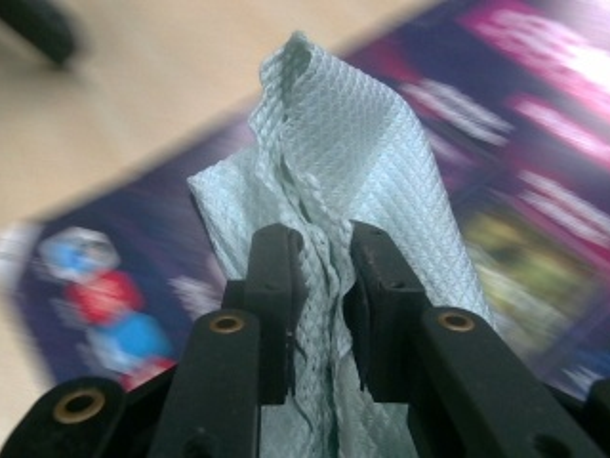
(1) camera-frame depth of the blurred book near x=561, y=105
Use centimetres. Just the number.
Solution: 15.1
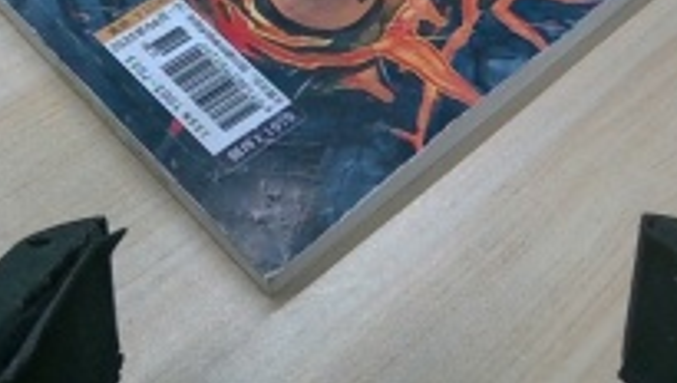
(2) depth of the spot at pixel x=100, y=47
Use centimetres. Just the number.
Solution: 14.4
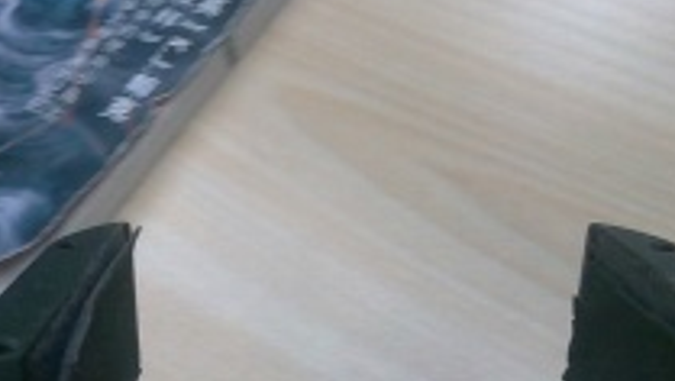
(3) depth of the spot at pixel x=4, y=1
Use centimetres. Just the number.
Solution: 20.7
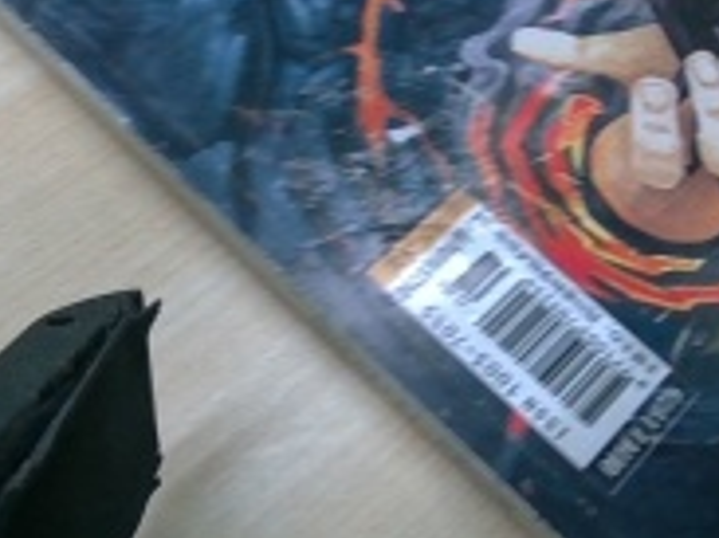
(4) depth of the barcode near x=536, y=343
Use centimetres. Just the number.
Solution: 12.1
